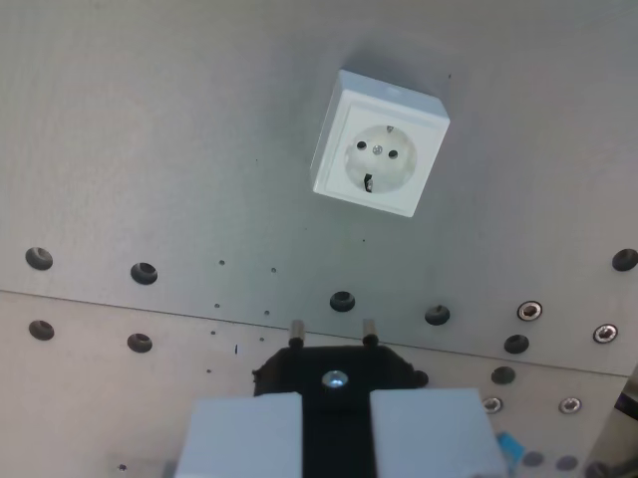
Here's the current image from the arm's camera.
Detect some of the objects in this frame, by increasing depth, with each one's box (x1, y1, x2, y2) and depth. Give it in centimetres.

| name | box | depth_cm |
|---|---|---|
| white power socket | [311, 70, 450, 217] | 34.3 |
| blue plastic part | [496, 432, 525, 476] | 49.2 |

